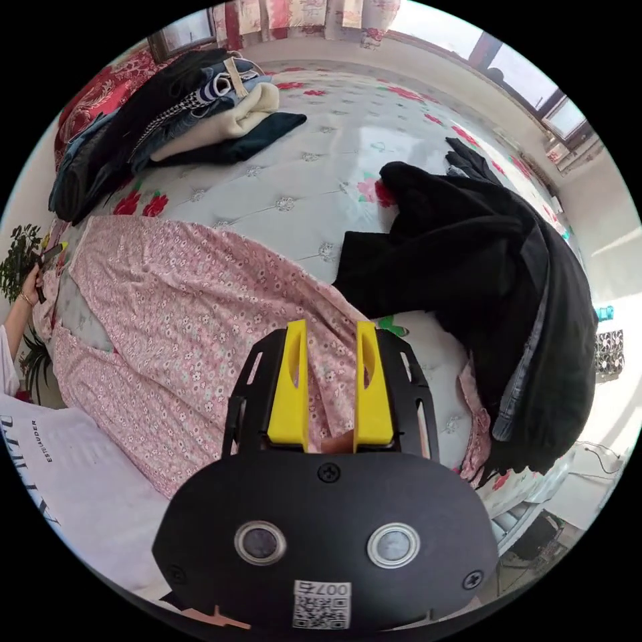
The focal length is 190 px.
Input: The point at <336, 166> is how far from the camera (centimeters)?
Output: 42.3 cm
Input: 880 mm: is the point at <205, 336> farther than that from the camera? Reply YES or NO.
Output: NO
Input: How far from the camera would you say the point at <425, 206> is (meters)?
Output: 0.318 m
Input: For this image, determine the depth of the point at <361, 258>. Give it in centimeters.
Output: 37.0 cm
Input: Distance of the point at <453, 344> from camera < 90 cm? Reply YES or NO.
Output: YES
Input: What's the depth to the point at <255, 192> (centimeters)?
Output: 40.1 cm
